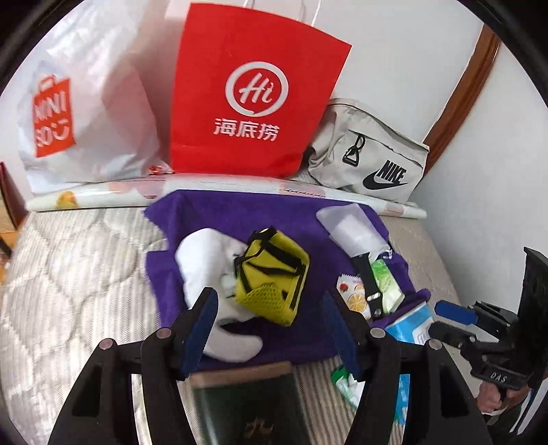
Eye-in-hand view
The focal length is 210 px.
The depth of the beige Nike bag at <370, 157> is 0.350 m.
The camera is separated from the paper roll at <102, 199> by 0.212 m.
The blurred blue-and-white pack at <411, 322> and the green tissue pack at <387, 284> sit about 0.074 m from each other.
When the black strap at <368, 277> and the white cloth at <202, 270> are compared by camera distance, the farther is the black strap.
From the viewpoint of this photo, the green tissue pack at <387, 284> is 0.264 m away.
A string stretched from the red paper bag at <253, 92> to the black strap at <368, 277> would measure 0.292 m.
